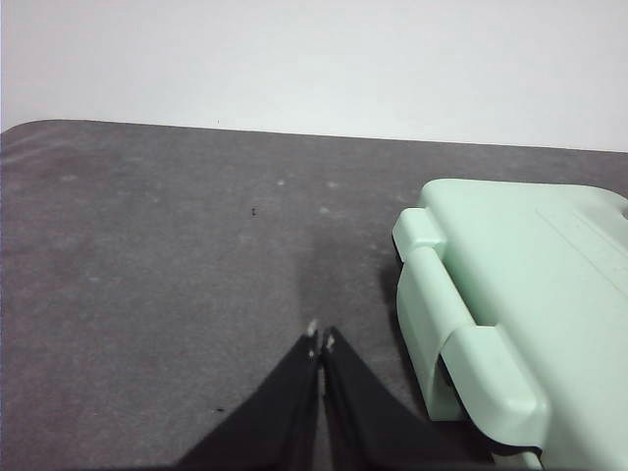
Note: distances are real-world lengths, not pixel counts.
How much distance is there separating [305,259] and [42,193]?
0.28m

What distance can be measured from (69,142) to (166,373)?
1.451 ft

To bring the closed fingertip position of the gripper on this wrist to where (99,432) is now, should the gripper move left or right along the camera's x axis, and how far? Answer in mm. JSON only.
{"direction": "left", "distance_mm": 118}

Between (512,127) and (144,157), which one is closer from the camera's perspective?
(144,157)

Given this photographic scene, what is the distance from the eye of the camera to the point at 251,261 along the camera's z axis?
383 millimetres

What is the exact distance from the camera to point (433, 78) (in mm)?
680

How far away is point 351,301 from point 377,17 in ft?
1.51

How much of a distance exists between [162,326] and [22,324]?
90 mm

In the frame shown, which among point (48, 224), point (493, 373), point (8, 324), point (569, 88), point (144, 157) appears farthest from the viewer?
point (569, 88)

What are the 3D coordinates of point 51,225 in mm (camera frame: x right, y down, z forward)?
(-244, -10, 406)

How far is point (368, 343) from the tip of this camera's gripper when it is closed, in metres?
0.20

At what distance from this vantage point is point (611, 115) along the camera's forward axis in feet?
2.42

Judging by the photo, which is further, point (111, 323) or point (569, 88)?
point (569, 88)

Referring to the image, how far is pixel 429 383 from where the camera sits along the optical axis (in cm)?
24.3

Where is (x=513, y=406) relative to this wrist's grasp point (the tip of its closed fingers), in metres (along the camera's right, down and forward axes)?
(0.075, 0.038, 0.054)

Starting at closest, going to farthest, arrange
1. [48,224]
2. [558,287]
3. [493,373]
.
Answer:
[493,373]
[558,287]
[48,224]

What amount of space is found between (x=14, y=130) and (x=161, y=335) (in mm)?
483

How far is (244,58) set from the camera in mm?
640

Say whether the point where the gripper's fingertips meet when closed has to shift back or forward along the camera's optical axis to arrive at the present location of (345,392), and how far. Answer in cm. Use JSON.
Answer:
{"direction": "back", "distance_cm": 3.8}

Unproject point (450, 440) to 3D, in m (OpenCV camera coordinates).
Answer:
(0.072, 0.113, 0.249)

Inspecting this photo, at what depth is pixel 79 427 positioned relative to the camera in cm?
23.7

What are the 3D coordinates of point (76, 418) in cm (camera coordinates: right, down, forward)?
(-13.2, 9.8, 24.1)

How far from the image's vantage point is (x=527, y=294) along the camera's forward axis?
224 millimetres

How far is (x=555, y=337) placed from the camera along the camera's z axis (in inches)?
7.80

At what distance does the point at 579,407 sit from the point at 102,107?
0.69 meters

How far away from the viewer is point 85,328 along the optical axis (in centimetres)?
29.9
